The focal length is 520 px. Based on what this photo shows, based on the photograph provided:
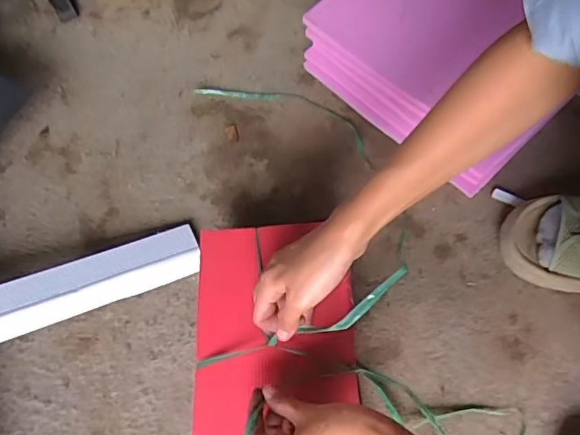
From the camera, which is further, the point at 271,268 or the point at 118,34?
the point at 118,34

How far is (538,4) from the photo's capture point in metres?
0.306

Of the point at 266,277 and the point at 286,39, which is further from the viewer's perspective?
the point at 286,39

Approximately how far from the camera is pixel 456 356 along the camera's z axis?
0.531 m

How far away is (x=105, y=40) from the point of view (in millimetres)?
767

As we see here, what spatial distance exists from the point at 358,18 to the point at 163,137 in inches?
11.57

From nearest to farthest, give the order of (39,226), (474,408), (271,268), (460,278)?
(271,268)
(474,408)
(460,278)
(39,226)

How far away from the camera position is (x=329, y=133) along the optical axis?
2.153 ft

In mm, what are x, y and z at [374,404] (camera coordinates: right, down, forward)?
(85, 183, 514)

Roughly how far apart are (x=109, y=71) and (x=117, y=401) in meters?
0.439

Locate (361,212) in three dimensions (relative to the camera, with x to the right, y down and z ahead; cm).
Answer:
(5.4, -0.4, 38.4)

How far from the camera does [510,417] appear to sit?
0.500m

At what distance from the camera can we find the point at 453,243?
58.1 cm

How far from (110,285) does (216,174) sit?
0.179m

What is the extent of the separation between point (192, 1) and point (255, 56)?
159 millimetres

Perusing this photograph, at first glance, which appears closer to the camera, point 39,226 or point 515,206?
point 515,206

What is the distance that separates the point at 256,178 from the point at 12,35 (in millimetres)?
458

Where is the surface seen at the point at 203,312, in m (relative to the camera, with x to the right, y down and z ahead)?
(-0.081, 0.090, 0.511)

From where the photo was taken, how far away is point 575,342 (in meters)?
0.521

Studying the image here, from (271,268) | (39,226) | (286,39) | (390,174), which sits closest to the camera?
(390,174)

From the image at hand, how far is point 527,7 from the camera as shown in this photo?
0.315m

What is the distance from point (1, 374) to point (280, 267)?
1.169 ft

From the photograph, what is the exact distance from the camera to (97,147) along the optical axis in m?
0.693
